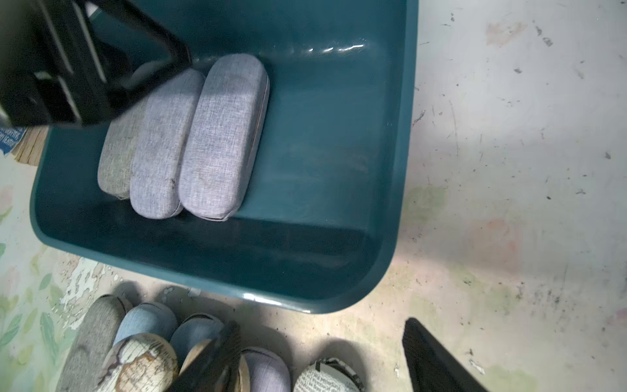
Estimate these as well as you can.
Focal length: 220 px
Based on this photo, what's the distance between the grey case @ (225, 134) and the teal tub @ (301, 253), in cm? 12.8 cm
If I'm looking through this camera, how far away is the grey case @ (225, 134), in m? 0.210 m
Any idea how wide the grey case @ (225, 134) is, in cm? 6.7 cm
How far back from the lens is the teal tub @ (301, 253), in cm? 20.7 cm
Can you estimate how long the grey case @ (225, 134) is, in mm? 157 mm
